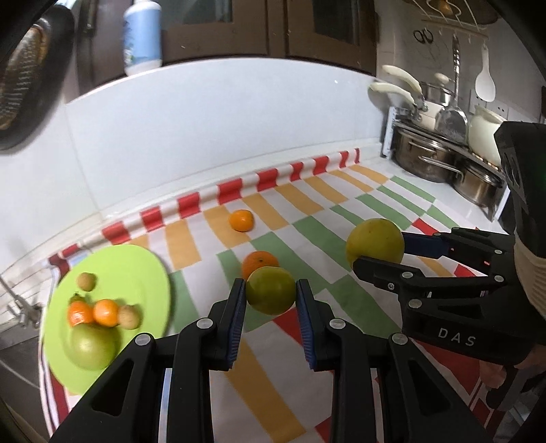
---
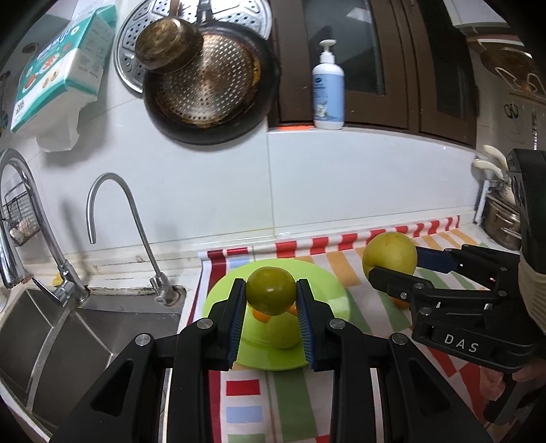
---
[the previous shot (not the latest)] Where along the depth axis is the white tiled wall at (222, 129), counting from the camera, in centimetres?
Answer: 30.6
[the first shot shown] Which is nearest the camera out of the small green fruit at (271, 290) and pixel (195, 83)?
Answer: small green fruit at (271, 290)
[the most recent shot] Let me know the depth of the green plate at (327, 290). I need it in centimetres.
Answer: 32.3
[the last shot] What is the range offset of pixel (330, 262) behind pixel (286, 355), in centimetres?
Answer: 17.7
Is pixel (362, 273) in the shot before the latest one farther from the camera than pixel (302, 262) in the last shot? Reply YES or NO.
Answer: NO
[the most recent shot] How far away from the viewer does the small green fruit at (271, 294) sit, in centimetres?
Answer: 10.9
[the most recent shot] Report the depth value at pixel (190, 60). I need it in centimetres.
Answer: 21.0
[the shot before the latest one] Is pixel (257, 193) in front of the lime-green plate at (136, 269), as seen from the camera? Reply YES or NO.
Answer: NO
